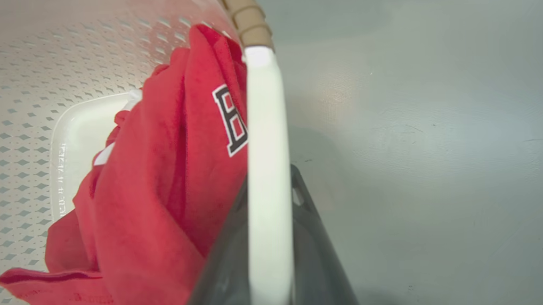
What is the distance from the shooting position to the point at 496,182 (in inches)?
12.22

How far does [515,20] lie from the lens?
1.090 feet

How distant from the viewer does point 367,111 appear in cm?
34.6

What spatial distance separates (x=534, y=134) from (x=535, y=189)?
6.9 cm

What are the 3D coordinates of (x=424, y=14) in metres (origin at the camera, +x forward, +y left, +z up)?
(0.341, -0.203, 0.183)

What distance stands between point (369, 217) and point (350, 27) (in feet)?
0.832

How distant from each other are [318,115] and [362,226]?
16.0 centimetres

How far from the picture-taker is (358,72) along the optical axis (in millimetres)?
349

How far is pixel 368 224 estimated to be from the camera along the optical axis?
13.31 inches

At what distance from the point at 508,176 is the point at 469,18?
0.218m

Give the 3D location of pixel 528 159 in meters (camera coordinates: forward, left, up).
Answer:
(0.303, -0.321, -0.009)

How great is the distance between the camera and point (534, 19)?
32.4cm

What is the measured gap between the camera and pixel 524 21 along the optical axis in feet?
1.078

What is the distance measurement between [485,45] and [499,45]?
2.0 cm

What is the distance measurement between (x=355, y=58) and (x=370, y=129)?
0.097 m

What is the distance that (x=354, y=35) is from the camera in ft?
1.142

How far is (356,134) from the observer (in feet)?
1.141

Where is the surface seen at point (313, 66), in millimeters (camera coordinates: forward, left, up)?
(355, -56, 116)
